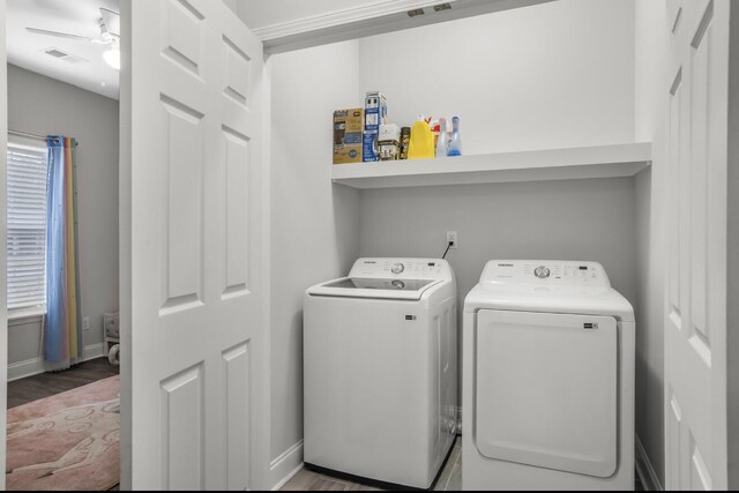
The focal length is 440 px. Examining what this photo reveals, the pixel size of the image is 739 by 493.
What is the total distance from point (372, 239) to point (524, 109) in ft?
3.87

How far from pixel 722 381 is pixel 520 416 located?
123cm

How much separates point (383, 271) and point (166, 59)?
165cm

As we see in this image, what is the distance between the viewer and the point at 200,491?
4.00 ft

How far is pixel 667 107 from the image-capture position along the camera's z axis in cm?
117

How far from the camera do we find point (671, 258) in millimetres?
1103

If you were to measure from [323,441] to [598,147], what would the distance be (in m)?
1.85

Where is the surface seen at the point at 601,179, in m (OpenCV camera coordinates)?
(1.22, -0.35, 2.33)

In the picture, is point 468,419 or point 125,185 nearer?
point 125,185

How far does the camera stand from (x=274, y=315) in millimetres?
1937

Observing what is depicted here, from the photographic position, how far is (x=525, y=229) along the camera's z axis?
248 centimetres

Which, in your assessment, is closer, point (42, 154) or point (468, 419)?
point (468, 419)

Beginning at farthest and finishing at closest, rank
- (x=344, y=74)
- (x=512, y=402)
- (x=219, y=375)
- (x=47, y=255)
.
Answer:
(x=47, y=255), (x=344, y=74), (x=512, y=402), (x=219, y=375)

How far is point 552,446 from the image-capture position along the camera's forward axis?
5.73ft

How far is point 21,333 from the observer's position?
11.9 ft

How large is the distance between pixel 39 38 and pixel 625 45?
3.69m

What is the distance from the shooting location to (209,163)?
4.28ft

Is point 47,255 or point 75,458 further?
point 47,255

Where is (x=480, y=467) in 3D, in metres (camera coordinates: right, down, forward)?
(0.47, 0.92, 1.85)

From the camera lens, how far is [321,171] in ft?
7.75

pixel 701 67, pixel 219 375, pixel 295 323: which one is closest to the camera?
pixel 701 67

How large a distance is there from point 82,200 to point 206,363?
356 centimetres

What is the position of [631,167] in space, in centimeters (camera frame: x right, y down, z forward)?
(123, -37, 208)
